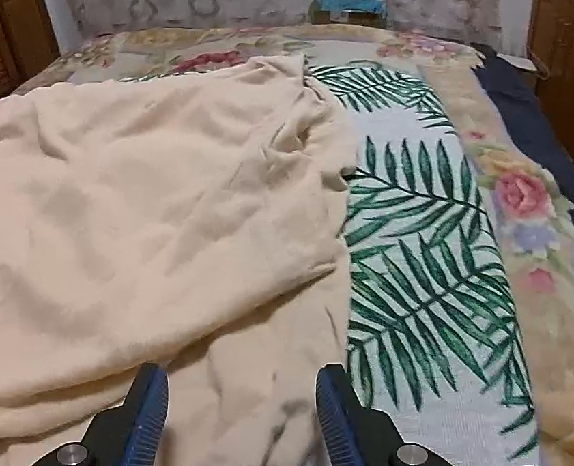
nearer the camera, the shirt at <54, 240> or pixel <299, 435>: pixel <299, 435>
more remote of pixel <27, 360> and pixel <407, 275>: pixel <407, 275>
more distant: pixel <572, 189> or pixel <44, 355>: pixel <572, 189>
pixel <45, 298> camera distance: 16.5 centimeters
point-to-point distance the shirt at <54, 240>–pixel <572, 189>: 84.5 centimeters
pixel <20, 428> distance from lens: 13.1 centimeters
3D dist pixel <45, 298> to pixel <20, 428>: 5.9 centimeters
